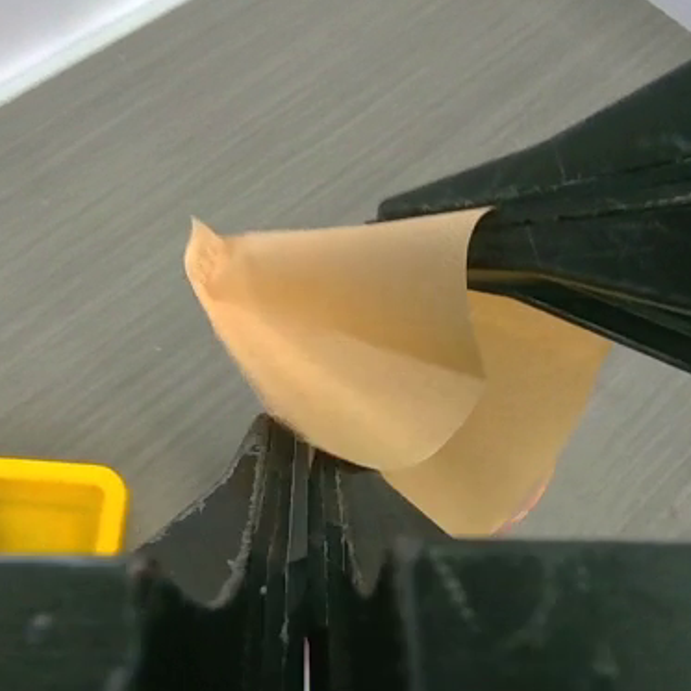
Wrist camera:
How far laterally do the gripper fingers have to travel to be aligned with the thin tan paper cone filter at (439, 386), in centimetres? right 2.3 cm
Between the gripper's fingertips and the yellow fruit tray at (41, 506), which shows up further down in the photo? the yellow fruit tray at (41, 506)
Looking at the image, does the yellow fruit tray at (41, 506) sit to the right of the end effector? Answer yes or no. no
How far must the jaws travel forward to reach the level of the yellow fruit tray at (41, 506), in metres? 0.137 m
